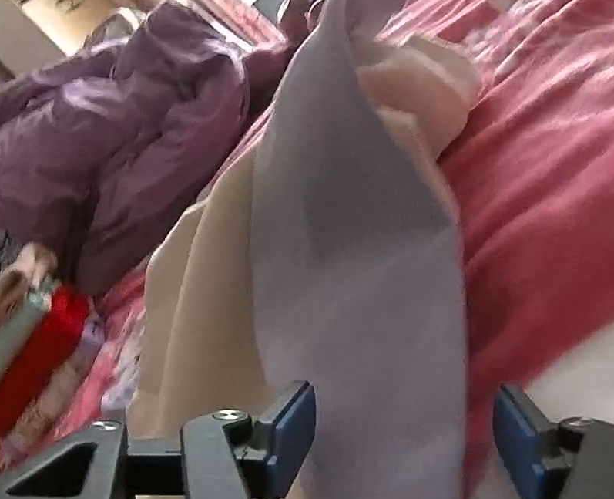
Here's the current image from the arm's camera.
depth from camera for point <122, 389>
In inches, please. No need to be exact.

18 inches

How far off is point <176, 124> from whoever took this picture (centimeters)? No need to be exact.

87 centimeters

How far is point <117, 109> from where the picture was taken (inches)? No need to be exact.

35 inches

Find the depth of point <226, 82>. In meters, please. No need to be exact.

0.88 meters

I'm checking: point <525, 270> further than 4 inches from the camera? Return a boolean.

True

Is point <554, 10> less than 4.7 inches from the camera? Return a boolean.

False

